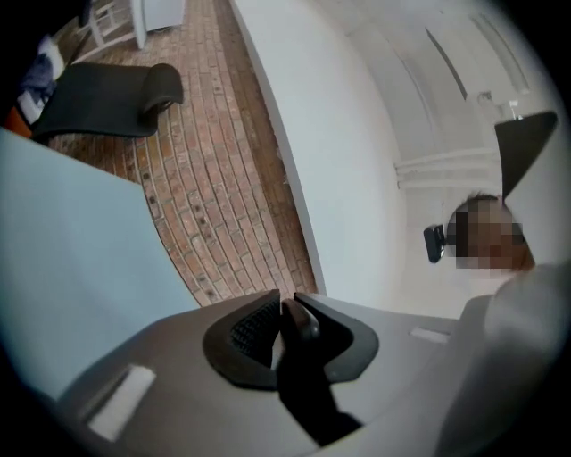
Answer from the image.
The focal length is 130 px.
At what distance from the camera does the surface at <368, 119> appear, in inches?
34.8 in
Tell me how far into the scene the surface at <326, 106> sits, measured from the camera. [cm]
64.5 cm
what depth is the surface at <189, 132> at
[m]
0.469 m
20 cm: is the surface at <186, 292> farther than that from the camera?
yes
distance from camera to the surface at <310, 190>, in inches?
25.2 in
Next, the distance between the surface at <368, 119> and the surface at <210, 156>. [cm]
130.0 cm
